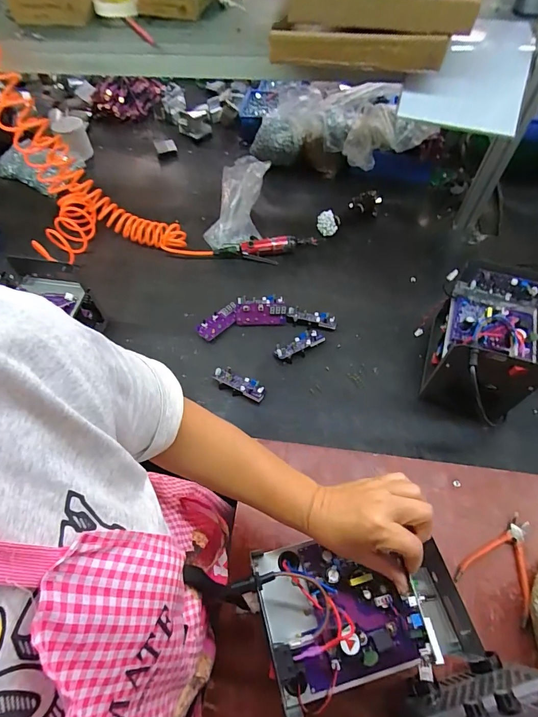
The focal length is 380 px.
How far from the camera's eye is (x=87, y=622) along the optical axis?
0.649 ft

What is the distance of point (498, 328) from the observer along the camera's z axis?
652mm

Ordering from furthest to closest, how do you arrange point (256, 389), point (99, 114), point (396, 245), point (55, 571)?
point (99, 114), point (396, 245), point (256, 389), point (55, 571)

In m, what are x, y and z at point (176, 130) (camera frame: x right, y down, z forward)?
(-0.307, -0.752, 1.258)

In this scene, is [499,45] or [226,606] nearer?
[226,606]

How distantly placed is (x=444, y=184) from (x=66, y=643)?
1281mm

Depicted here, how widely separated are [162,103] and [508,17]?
96.8cm

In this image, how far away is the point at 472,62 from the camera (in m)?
0.810

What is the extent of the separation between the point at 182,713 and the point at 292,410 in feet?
1.594

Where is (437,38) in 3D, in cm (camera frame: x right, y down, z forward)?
(27.4, -52.0, 64.2)

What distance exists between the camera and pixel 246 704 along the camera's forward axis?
0.483m

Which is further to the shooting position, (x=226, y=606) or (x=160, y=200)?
(x=160, y=200)

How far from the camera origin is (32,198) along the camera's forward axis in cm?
111.3

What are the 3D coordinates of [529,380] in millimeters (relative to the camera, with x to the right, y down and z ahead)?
(419, 36, 623)

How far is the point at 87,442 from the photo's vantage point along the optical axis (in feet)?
0.748

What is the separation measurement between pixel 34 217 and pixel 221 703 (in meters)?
1.244

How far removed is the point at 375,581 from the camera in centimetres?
42.3

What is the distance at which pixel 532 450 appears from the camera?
2.315 feet

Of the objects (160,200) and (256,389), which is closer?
(256,389)

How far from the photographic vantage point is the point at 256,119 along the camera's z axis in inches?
47.18

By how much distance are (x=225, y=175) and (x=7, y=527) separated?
1.007 meters

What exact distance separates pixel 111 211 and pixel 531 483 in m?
1.084

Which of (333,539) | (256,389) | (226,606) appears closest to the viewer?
(333,539)
